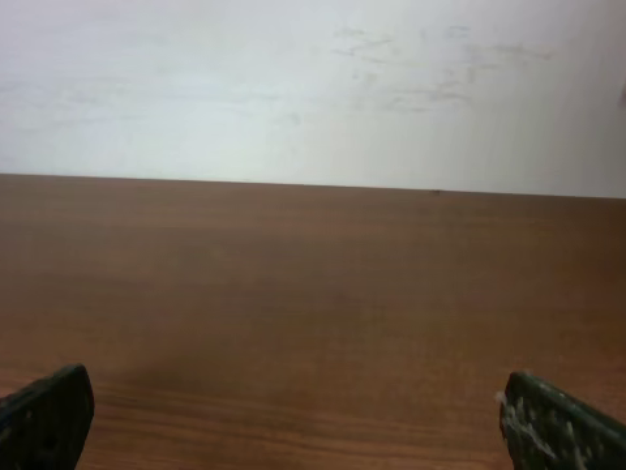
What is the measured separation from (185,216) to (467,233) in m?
0.354

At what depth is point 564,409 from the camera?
75 mm

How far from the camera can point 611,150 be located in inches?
22.81

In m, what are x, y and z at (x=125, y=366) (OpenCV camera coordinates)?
(-0.147, 0.103, 0.326)

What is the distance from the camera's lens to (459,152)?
0.597 metres

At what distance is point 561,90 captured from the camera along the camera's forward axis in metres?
0.548

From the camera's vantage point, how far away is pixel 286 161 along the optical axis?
0.623 m

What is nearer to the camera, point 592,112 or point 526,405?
point 526,405

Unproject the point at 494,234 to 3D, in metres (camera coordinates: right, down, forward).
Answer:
(0.218, -0.001, 0.514)

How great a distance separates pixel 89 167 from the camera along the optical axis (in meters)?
0.651

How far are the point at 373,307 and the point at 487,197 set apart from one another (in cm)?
31.2

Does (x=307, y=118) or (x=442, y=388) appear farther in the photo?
(x=307, y=118)

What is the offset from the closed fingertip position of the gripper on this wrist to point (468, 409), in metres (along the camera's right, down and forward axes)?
(0.112, 0.087, 0.203)

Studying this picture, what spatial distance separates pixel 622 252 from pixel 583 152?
0.167 meters

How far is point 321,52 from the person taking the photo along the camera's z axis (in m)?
0.550

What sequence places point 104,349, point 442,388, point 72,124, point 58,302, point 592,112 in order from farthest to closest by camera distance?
point 72,124 > point 592,112 > point 58,302 > point 104,349 > point 442,388

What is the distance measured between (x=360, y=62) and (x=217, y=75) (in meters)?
0.194

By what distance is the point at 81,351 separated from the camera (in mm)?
337

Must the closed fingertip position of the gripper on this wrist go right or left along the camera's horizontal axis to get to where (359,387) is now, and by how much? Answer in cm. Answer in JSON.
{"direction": "right", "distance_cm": 3.7}

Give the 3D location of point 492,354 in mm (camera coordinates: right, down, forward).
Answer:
(145, 96, 345)

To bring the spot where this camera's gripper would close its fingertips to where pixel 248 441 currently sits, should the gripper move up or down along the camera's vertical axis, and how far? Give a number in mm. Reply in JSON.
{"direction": "down", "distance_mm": 100}

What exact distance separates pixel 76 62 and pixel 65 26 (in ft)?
0.146

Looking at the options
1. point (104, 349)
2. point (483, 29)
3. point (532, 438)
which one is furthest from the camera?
point (483, 29)

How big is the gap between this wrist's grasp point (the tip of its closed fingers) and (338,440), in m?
0.207

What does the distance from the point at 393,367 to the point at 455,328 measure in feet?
0.252

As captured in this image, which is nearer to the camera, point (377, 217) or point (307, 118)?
point (377, 217)

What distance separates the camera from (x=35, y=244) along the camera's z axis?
18.89 inches
